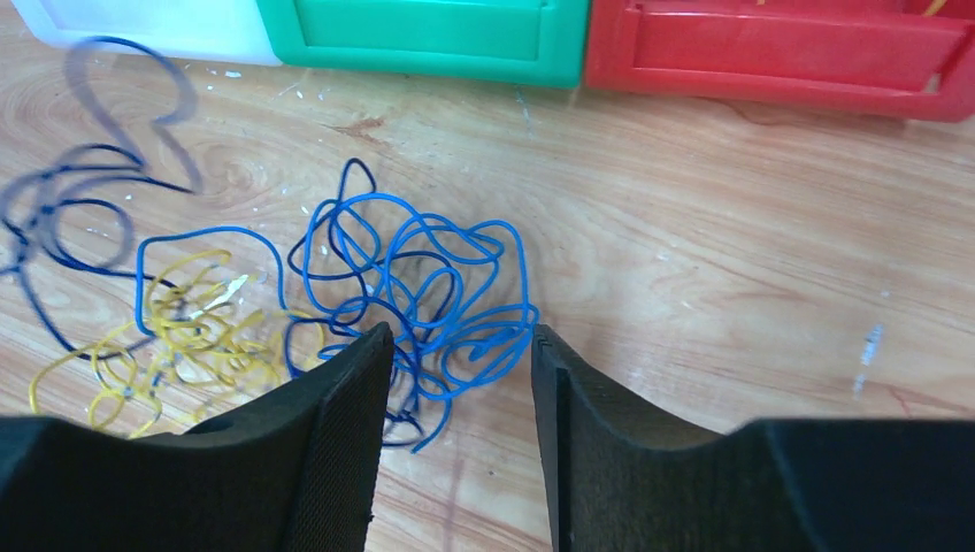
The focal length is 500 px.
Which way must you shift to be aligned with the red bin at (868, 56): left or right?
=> Should be right.
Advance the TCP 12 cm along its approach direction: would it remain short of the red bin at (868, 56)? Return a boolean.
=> False
